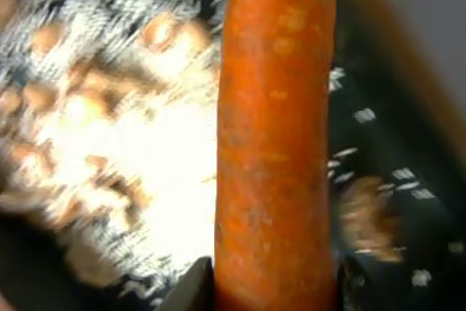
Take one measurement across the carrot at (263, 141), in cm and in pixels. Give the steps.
Real size ~ 2.3 cm
Endpoints: (219, 141), (326, 141)
Apparent size = 326 - 219 = 107 px
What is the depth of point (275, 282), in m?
0.074
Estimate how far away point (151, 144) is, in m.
0.177
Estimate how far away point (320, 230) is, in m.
0.079
